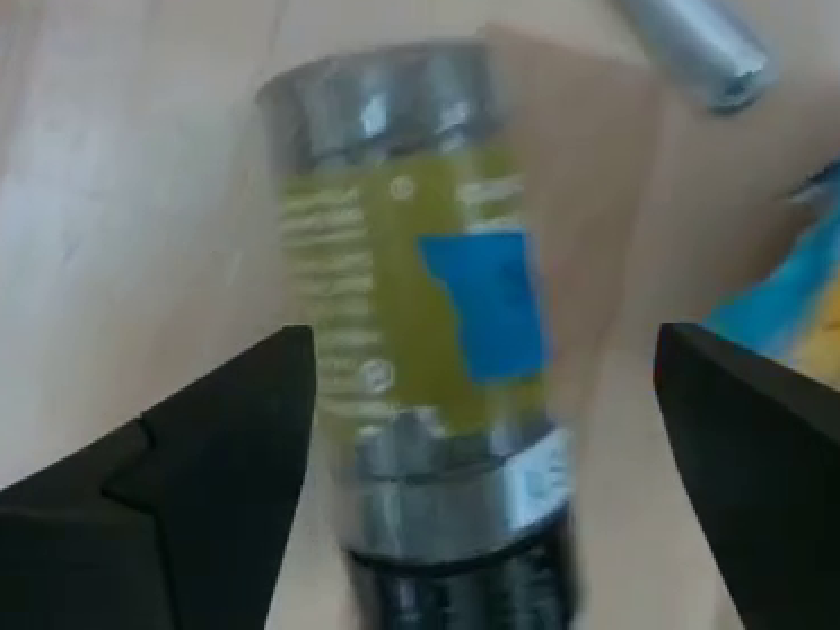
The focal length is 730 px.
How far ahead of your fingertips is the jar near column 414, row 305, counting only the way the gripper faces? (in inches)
About 0.3in.

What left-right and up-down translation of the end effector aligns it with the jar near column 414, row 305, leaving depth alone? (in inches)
0.5in to the left, then 0.2in up.

